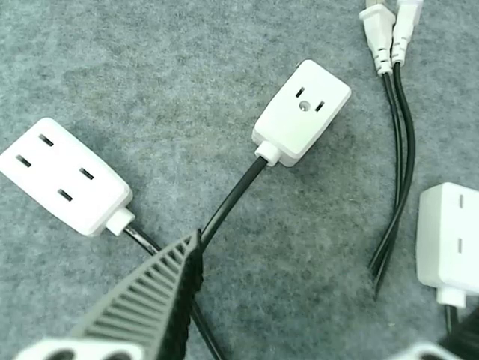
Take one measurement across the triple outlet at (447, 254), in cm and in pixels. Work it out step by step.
Real size ≈ 5.4 cm
Endpoints: (447, 183), (447, 304)
Size in the image = 304 − 183 = 121 px
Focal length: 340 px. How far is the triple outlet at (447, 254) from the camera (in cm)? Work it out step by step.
Distance = focal length × real size ÷ size in the image = 340 × 5.4 ÷ 121 = 15.2 cm
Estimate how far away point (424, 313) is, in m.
0.160
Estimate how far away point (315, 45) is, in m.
0.182
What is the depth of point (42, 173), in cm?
13.3
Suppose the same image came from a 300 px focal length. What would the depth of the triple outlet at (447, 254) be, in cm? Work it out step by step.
Distance = focal length × real size ÷ size in the image = 300 × 5.4 ÷ 121 = 13.4 cm
